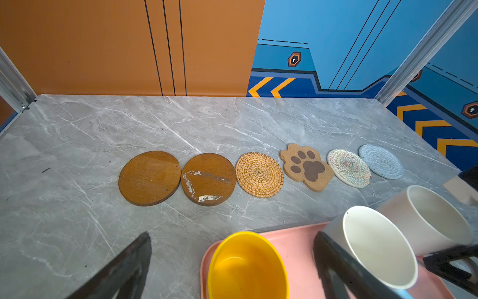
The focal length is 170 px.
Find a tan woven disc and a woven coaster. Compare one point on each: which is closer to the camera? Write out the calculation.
Tan woven disc: pixel (259, 175), depth: about 36.1 cm
Woven coaster: pixel (351, 168), depth: about 40.7 cm
Depths: 36.1 < 40.7
Closer: tan woven disc
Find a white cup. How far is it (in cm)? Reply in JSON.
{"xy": [362, 231], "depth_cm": 24.0}
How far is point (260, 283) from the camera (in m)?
0.23
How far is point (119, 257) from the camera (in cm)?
7.4
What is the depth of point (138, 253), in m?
0.08
